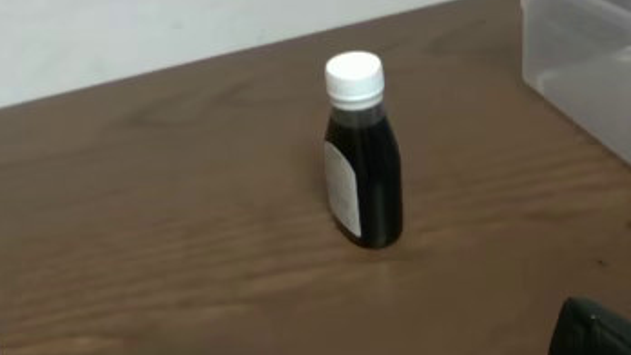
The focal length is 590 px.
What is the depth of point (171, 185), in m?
0.436
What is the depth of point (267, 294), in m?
0.329
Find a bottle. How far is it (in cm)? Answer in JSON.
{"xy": [365, 180], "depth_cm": 31.9}
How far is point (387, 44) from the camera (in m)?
0.579
